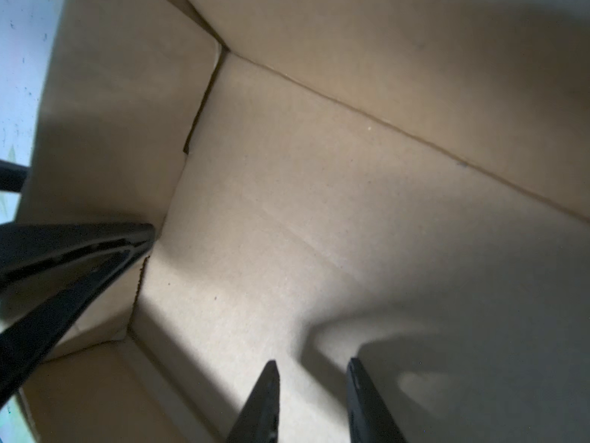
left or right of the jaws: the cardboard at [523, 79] right
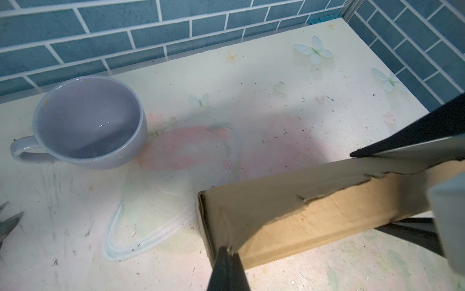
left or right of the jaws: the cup left
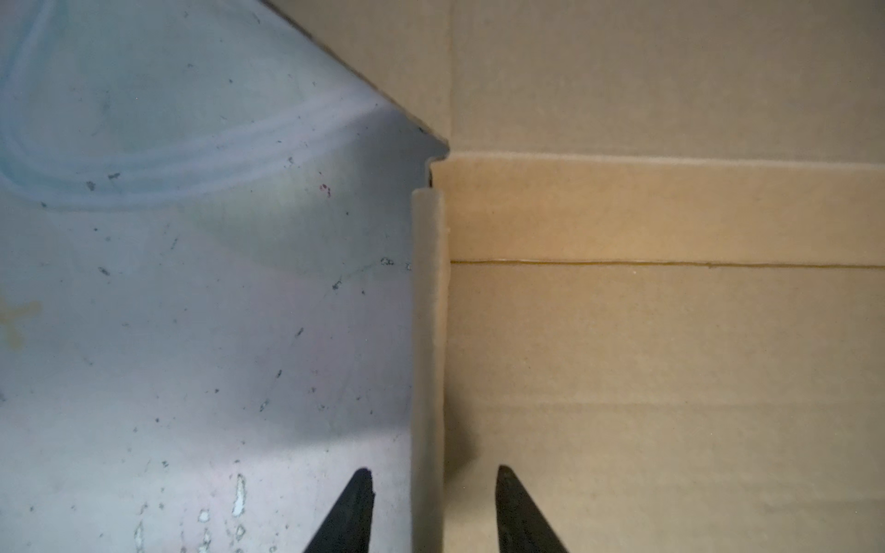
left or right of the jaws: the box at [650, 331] right
